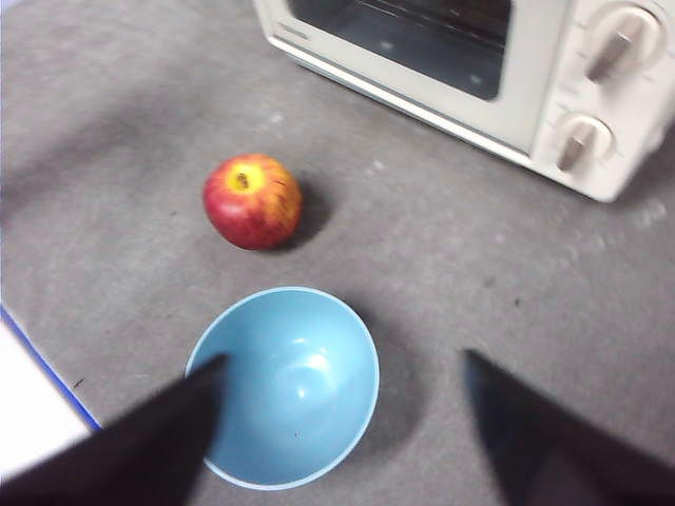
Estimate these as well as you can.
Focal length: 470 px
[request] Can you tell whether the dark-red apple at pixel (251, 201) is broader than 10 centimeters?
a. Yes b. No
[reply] b.
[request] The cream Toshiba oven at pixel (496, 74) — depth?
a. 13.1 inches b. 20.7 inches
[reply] a.
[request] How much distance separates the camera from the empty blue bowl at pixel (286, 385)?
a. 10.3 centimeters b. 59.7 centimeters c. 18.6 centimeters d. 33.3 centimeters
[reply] d.
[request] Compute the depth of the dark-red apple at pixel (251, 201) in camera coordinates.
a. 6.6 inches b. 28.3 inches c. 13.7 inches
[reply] c.
